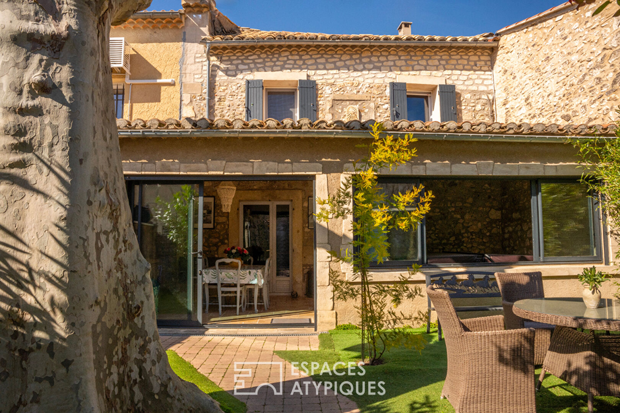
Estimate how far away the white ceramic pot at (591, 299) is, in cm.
302.7
